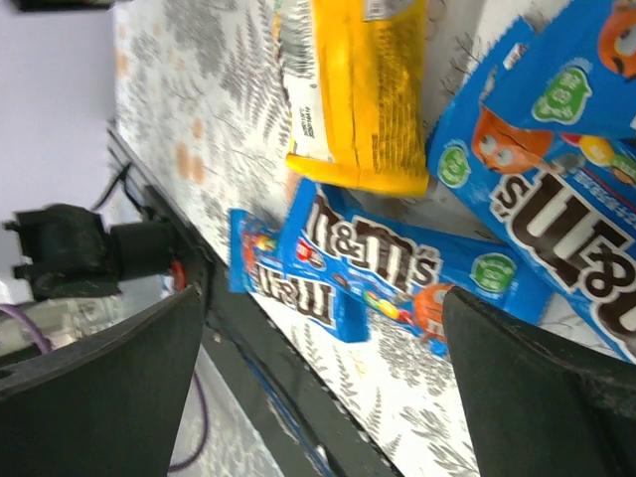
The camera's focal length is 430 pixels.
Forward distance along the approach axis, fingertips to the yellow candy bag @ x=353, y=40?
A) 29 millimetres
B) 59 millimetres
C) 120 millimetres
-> B
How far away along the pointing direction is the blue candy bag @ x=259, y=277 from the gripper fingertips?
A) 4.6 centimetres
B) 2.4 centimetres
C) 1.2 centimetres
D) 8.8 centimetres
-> D
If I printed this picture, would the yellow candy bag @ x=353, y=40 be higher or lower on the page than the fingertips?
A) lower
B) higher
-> B
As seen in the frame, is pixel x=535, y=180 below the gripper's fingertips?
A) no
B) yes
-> A
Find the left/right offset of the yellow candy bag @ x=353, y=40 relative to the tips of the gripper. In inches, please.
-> right 0.4 inches
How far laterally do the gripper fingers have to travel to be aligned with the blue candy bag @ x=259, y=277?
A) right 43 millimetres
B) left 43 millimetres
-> B
